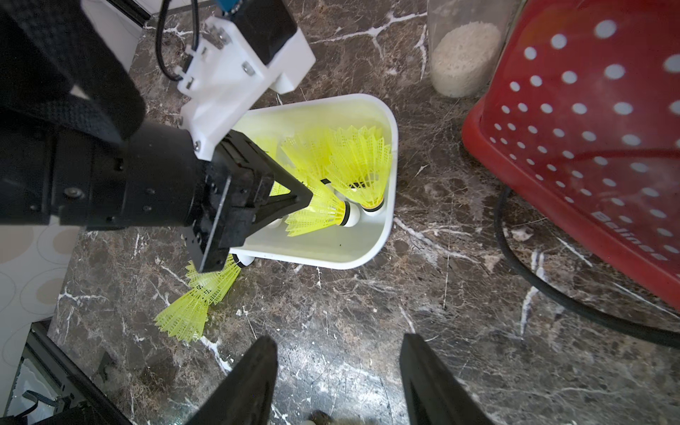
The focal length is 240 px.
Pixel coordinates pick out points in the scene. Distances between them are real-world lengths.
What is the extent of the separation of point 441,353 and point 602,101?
217mm

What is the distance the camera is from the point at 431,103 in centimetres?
27.6

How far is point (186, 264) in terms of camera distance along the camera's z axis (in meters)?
0.387

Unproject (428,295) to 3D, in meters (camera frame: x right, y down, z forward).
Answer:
(0.093, 0.081, 0.245)

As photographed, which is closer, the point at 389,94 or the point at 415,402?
the point at 415,402

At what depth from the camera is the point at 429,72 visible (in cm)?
28.3

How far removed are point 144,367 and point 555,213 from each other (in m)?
0.580

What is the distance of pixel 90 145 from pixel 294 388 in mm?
292

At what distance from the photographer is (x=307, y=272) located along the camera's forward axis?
301 mm

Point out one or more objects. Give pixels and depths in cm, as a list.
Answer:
- red dotted toaster (588,147): 12.9 cm
- white storage box (382,243): 20.6 cm

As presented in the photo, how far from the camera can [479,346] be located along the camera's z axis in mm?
222

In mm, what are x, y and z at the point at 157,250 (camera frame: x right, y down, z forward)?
(-320, 66, 419)

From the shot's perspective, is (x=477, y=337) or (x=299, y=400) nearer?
(x=477, y=337)

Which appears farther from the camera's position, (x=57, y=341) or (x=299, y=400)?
(x=57, y=341)

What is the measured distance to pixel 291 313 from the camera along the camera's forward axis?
0.301 m

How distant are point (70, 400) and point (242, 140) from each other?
61.2 centimetres

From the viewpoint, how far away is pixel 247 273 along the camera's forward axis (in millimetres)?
336

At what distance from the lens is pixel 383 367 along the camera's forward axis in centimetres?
25.0
